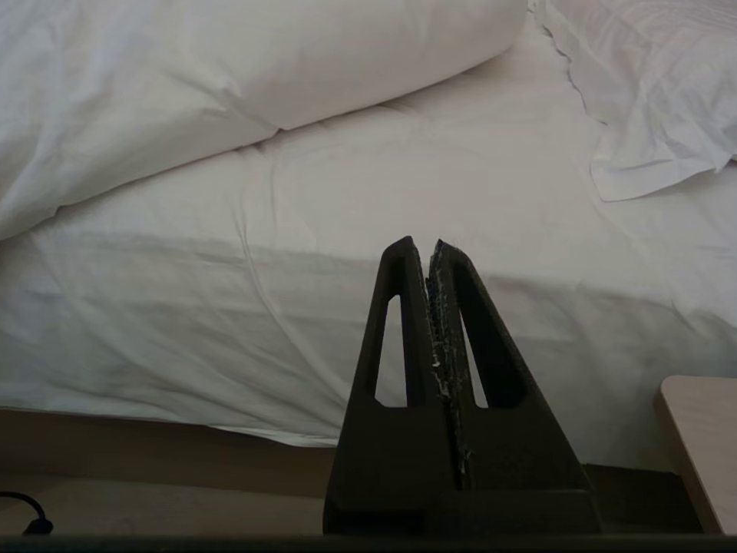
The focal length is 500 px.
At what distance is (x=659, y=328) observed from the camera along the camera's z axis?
0.393 metres

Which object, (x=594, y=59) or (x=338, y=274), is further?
(x=594, y=59)

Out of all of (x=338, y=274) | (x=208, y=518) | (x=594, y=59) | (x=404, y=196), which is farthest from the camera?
(x=208, y=518)

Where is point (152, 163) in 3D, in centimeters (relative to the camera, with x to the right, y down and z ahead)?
(-19.2, -10.1, 44.8)

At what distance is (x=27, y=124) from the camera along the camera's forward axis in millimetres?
409

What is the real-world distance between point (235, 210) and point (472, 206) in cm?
21.2

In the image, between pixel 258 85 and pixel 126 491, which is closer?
pixel 258 85

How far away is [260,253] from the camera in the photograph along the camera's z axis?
16.75 inches

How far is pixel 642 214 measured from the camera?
413 millimetres

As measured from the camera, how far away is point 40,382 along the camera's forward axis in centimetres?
54.0

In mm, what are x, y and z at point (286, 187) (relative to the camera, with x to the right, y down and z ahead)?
(-76, -84, 465)

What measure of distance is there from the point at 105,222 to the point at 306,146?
0.661 ft

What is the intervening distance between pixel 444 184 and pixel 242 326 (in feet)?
0.748

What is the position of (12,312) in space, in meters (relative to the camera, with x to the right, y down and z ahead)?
(-0.337, 0.034, 0.481)

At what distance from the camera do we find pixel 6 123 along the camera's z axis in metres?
0.408

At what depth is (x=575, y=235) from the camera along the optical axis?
1.338ft

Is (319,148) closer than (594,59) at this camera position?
Yes

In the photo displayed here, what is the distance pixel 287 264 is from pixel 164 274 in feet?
0.373

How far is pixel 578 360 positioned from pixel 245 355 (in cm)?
30.1

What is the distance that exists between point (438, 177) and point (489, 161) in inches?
2.32

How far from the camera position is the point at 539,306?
1.309 feet

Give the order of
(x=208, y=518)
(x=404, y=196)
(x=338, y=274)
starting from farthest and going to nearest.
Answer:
(x=208, y=518)
(x=404, y=196)
(x=338, y=274)

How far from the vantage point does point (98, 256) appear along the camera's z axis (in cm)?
44.8
